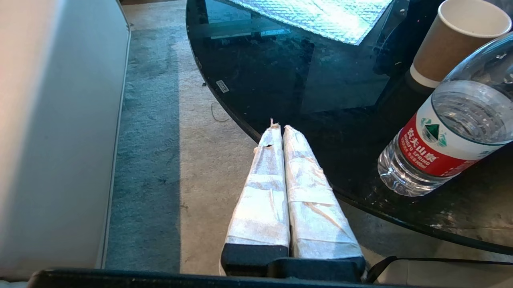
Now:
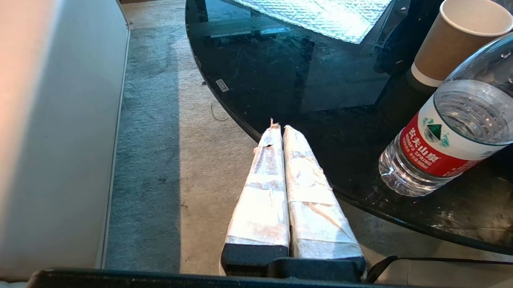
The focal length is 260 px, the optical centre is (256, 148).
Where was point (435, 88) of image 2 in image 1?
[433, 88]
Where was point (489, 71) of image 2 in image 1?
[485, 72]
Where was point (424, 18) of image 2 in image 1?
[422, 20]
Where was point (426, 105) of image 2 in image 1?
[424, 105]
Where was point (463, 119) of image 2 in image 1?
[461, 120]
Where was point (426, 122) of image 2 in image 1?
[424, 122]
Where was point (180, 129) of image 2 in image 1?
[180, 129]
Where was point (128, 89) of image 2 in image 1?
[129, 90]
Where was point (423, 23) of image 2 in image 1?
[422, 24]
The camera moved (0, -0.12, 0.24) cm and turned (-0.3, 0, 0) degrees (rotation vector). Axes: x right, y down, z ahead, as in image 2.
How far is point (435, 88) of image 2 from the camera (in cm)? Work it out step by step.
In image 1: (433, 88)
Lens distortion: small
With the camera's turn undone = (433, 88) rotated by (0.3, 0, 0) degrees = (433, 87)
Shift in x = 433 - 435 = -2 px, too small to triangulate
Depth ≈ 37.5 cm
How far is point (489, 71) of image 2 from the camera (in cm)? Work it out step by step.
In image 1: (485, 72)
Lens distortion: small
With the camera's turn undone = (485, 72) rotated by (0.3, 0, 0) degrees = (485, 71)
Shift in x = 485 - 489 = -4 px, too small to triangulate
Depth ≈ 16.5 cm
